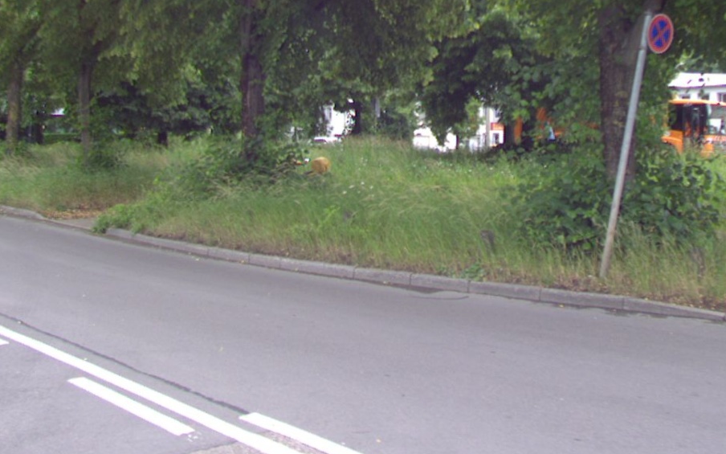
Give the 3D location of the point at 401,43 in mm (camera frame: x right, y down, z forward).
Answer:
(860, -4028, 17812)

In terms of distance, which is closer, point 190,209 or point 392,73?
point 190,209

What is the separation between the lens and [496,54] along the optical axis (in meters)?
23.9

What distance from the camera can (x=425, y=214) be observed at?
11.7 meters

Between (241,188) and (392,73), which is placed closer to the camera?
(241,188)

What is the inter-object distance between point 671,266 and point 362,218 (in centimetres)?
436

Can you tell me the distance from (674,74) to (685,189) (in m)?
1.58

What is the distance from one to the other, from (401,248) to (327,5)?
7.01 metres

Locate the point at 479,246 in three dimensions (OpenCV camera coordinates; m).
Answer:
(1.47, 0.22, 10.12)

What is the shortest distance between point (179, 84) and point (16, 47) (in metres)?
5.16

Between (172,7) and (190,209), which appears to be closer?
(190,209)

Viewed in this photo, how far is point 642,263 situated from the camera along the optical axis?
8696 mm

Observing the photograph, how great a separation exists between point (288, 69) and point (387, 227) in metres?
5.54

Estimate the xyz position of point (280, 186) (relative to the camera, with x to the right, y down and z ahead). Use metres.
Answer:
(-1.48, -0.73, 14.45)

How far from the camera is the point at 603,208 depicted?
9638 mm

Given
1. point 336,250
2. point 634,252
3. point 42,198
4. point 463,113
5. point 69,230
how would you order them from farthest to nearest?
point 463,113
point 42,198
point 69,230
point 336,250
point 634,252

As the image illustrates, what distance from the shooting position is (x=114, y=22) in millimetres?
19690

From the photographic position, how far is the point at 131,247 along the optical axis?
1436 cm

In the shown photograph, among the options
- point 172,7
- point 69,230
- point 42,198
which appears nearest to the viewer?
point 172,7

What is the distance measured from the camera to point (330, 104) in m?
38.3

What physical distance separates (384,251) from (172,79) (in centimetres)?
1496

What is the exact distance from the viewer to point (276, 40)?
14722mm

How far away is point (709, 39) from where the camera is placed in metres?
9.70
